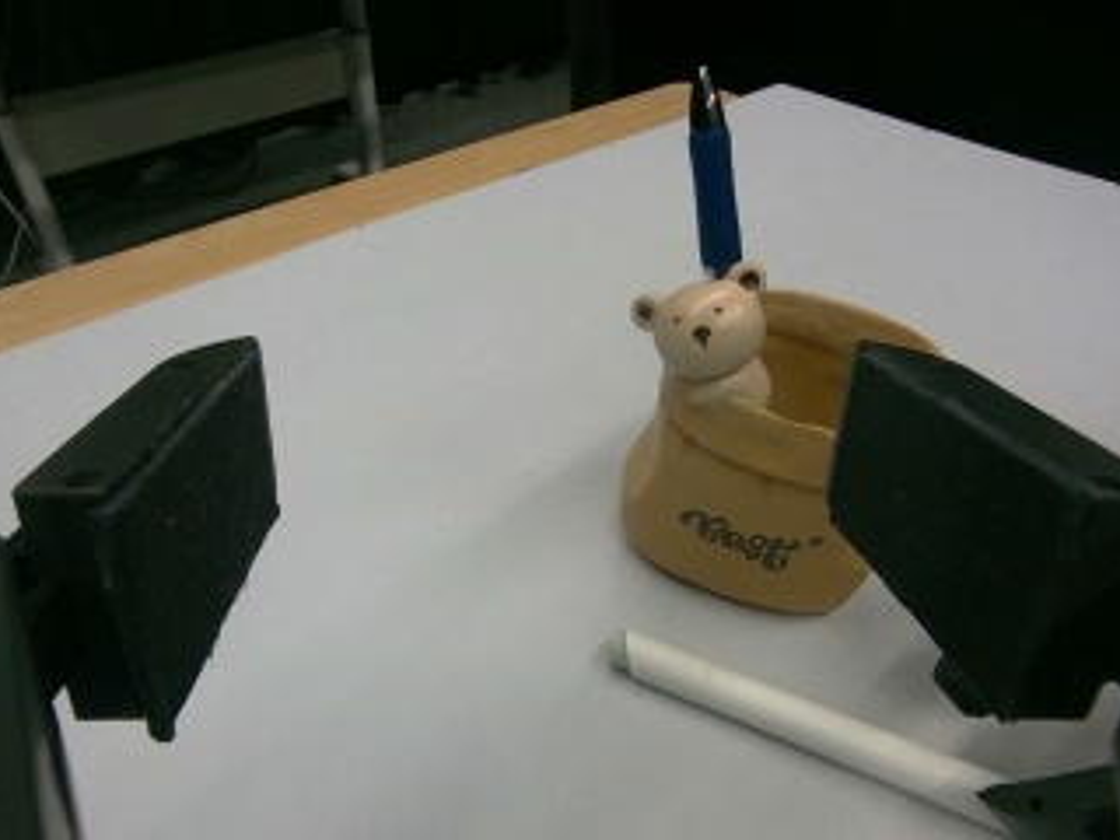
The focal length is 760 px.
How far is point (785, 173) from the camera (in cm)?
49.0
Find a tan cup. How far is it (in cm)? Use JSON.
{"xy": [729, 526], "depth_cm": 22.0}
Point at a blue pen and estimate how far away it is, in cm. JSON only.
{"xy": [719, 236], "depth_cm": 21.9}
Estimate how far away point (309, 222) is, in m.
0.483
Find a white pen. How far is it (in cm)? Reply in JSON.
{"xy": [880, 754], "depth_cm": 20.1}
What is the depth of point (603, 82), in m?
1.472
